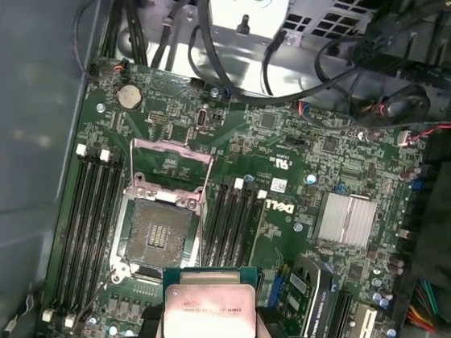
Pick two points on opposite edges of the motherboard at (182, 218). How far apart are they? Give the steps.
Real size ≈ 31.0 cm
Edges: (63, 199), (399, 254)
Size in pixels = √((399 − 63)² + (254 − 199)²) = 340 px
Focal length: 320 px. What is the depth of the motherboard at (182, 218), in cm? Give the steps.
Depth = focal length × real size / size in pixels = 320 × 31.0 / 340 = 29.2 cm
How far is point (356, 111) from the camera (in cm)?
27.6
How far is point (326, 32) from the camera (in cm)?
27.5
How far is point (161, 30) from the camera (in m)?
0.294
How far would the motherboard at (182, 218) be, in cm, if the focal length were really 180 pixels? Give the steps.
Depth = focal length × real size / size in pixels = 180 × 31.0 / 340 = 16.4 cm
